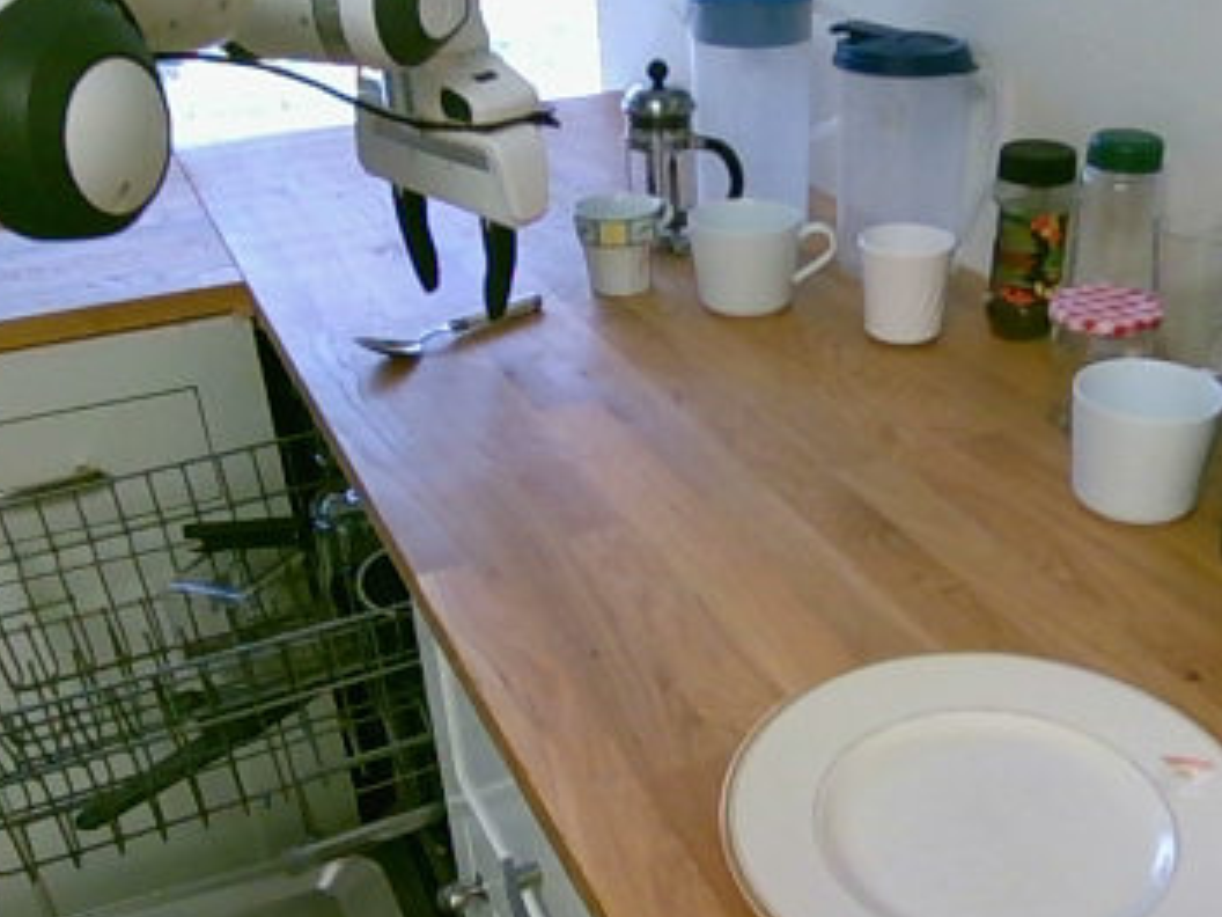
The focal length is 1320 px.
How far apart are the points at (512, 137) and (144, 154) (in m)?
0.452
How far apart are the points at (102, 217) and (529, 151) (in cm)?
47.7
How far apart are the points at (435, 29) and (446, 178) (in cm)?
16.1
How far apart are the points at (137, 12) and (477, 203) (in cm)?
40.5
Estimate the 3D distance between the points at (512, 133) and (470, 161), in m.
0.050
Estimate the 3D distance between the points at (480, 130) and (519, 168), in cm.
4.0
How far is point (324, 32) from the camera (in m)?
0.905
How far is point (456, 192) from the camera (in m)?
1.073
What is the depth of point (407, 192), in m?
1.127
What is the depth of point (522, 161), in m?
1.024
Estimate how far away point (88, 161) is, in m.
0.572
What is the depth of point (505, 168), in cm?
101.4
